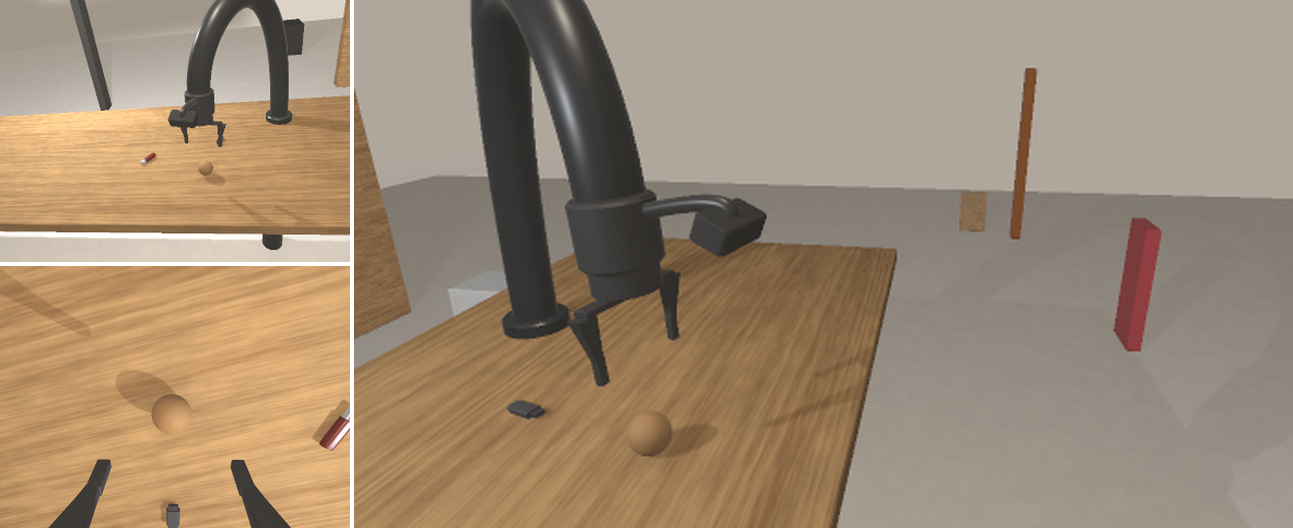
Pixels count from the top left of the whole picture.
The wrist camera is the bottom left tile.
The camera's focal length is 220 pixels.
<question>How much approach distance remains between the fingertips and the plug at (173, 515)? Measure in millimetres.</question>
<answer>83 millimetres in the pointing direction.</answer>
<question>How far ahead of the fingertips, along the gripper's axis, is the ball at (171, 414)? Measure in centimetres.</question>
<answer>Roughly 6.3 centimetres ahead of the tips.</answer>
